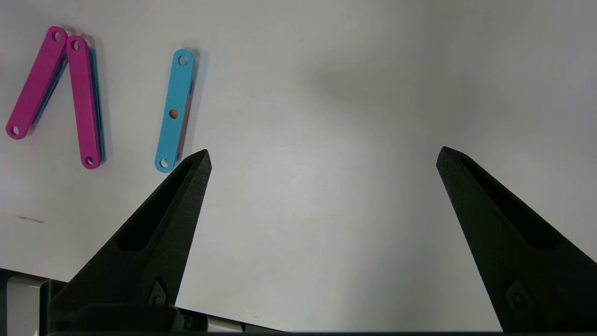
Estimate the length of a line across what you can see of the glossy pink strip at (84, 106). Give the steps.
Actual size ≈ 12.8 cm
Edge pixels: (75, 35), (93, 168)
Apparent size = √((93 - 75)² + (168 - 35)²) = 134 px
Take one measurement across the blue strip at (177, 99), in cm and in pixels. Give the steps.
Actual size ≈ 11.8 cm
Edge pixels: (164, 172), (186, 50)
Apparent size = √((186 - 164)² + (172 - 50)²) = 124 px
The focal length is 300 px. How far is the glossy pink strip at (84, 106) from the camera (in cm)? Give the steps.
Distance from the camera = focal length × actual size / apparent size = 300 × 12.8 / 134 = 28.7 cm
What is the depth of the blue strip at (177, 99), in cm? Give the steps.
Distance from the camera = focal length × actual size / apparent size = 300 × 11.8 / 124 = 28.5 cm
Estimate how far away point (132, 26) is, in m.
0.287
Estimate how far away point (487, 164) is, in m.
0.276
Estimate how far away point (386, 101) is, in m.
0.275
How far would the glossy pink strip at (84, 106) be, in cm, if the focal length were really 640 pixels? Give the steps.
Distance from the camera = focal length × actual size / apparent size = 640 × 12.8 / 134 = 61.1 cm
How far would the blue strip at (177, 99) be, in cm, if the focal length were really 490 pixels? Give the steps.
Distance from the camera = focal length × actual size / apparent size = 490 × 11.8 / 124 = 46.6 cm
